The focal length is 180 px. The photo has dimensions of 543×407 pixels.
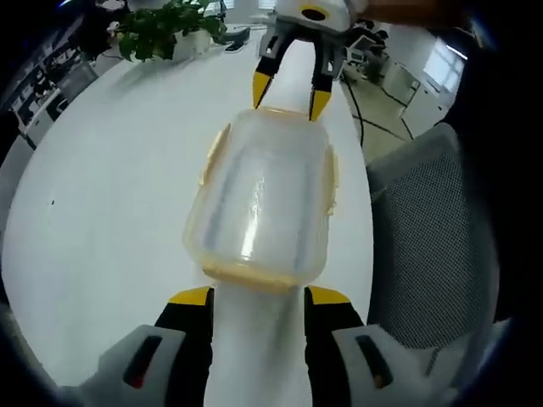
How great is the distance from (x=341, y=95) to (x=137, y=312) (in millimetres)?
591

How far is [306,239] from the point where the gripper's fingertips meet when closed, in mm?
77

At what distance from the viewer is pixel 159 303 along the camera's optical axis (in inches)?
5.96

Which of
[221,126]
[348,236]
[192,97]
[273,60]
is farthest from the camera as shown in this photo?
[192,97]

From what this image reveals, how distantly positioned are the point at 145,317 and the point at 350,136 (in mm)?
431

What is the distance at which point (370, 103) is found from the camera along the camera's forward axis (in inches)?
80.06

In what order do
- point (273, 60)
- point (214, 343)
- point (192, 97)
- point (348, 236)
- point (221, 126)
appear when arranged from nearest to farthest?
point (214, 343)
point (273, 60)
point (348, 236)
point (221, 126)
point (192, 97)

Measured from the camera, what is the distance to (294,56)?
49.4cm

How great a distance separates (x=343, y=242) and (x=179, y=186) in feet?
0.734

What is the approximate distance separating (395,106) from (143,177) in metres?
3.655

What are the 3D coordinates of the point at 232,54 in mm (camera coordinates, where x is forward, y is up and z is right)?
(449, 519, -119)

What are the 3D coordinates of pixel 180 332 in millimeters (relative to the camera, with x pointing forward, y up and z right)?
(55, -54, -37)

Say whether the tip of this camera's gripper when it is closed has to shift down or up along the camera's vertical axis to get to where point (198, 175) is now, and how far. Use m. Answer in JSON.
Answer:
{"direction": "up", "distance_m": 0.090}

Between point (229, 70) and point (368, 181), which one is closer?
point (368, 181)

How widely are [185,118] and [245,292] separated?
29.9 centimetres

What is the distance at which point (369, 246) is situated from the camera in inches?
8.34

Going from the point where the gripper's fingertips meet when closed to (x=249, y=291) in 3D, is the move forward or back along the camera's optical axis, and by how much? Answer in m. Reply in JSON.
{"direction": "forward", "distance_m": 0.049}

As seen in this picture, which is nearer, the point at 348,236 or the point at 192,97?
the point at 348,236

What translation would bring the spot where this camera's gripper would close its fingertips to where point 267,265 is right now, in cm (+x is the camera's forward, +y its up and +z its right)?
(4.4, -0.8, 0.3)

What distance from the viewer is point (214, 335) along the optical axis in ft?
0.481

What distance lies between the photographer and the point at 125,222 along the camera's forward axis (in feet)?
0.605

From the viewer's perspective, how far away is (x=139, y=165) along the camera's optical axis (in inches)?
8.80

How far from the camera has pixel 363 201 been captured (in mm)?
242

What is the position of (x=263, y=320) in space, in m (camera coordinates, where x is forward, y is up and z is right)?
(0.161, -0.121, -0.004)

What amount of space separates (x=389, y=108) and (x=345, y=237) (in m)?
3.149

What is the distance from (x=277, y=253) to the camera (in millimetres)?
174

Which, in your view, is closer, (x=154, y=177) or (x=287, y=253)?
(x=287, y=253)
